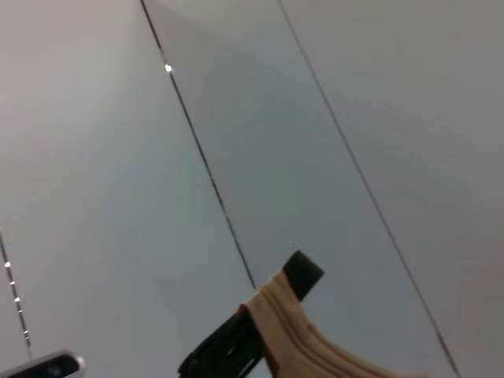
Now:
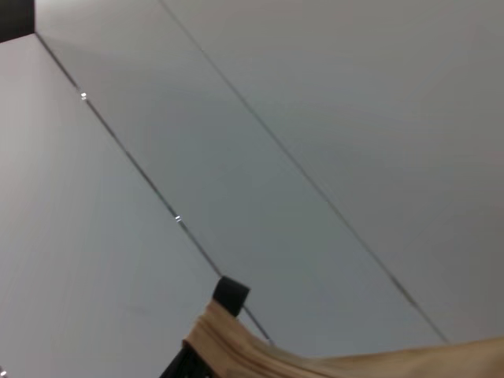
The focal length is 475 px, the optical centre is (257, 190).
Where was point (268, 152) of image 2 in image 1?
[336, 158]
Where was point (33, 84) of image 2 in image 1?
[121, 34]
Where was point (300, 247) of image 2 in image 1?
[339, 264]
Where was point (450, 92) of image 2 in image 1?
out of view
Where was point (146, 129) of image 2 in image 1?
[217, 106]
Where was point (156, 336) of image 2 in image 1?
[168, 310]
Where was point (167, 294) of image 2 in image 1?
[189, 273]
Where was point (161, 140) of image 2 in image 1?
[228, 120]
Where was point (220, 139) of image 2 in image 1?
[288, 133]
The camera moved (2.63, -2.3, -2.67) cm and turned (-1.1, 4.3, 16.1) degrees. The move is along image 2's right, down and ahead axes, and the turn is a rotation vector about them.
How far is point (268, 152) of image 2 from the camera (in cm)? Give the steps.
Same point in image 1: (336, 158)
Lens distortion: small
Corrected for the turn = (336, 158) rotated by (1.1, -4.3, -16.1) degrees = (287, 134)
Disparity in x = 287 − 268 = 19 px
Pixels from centre = 287 − 257 = 30 px
Depth = (focal length × move right − pixels from centre × move ahead) / disparity = (475 × 2.63 − 30 × (-2.67)) / 19 = (1249.25 − (-80.1)) / 19 = 1329.35 / 19 = 70.0 cm
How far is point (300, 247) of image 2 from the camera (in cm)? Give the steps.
Same point in image 1: (339, 264)
Lens distortion: small
Corrected for the turn = (339, 264) rotated by (1.1, -4.3, -16.1) degrees = (319, 234)
Disparity in x = 319 − 300 = 19 px
Pixels from centre = 319 − 257 = 62 px
Depth = (focal length × move right − pixels from centre × move ahead) / disparity = (475 × 2.63 − 62 × (-2.67)) / 19 = (1249.25 − (-165.54)) / 19 = 1414.79 / 19 = 74.5 cm
